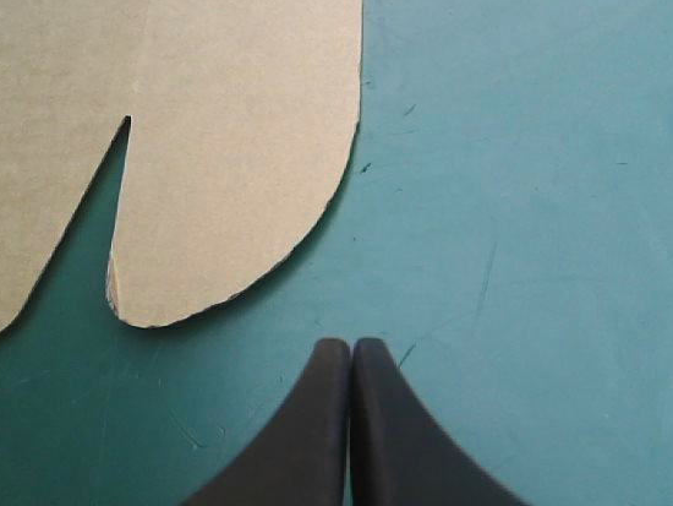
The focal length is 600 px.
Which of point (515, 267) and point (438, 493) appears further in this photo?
point (515, 267)

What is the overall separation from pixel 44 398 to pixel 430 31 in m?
0.217

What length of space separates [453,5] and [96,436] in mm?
231

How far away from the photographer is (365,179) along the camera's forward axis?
0.246 metres

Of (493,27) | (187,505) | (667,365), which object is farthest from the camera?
(493,27)

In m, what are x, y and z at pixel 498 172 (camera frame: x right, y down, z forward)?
(0.065, -0.033, 0.242)

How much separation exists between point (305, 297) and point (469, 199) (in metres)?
0.076

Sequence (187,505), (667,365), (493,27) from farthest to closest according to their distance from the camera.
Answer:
(493,27) > (667,365) > (187,505)

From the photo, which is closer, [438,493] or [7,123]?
[438,493]

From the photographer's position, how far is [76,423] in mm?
224

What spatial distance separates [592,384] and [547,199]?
71mm

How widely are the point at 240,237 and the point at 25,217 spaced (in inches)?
3.60

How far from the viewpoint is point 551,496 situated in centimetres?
20.3

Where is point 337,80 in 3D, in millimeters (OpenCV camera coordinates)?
(0, -76, 262)

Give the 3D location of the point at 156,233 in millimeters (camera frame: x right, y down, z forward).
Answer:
(-73, -8, 245)

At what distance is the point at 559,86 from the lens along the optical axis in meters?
0.252

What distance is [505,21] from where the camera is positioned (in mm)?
265

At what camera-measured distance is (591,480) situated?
20.4 cm

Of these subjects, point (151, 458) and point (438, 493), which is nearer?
point (438, 493)

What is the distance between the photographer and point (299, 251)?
0.782ft

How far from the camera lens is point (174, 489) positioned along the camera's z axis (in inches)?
8.44

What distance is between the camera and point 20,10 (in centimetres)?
28.9

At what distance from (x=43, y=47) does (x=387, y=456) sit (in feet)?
0.902
